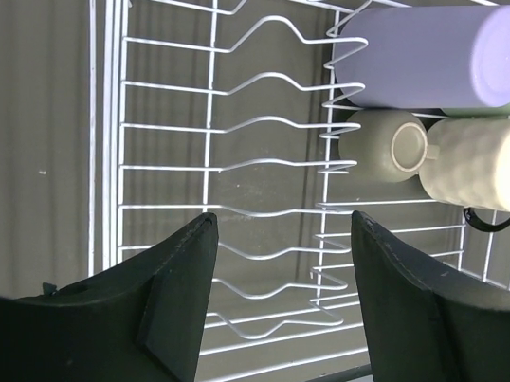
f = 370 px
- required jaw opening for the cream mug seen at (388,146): 7 cm.
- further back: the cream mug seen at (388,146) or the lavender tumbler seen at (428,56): The cream mug.
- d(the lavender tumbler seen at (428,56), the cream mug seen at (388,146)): 8 cm.
